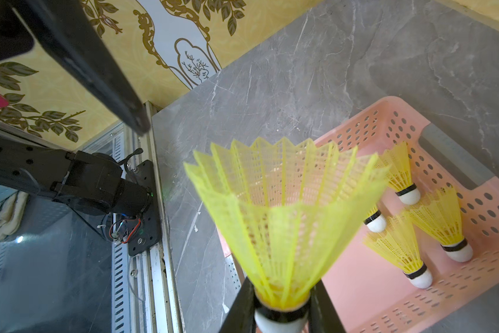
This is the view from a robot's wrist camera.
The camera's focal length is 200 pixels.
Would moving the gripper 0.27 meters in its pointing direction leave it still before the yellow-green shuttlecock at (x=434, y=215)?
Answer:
Nope
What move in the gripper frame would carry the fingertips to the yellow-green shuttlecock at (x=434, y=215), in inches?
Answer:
7.6 to the right, 2.6 down, 5.4 forward
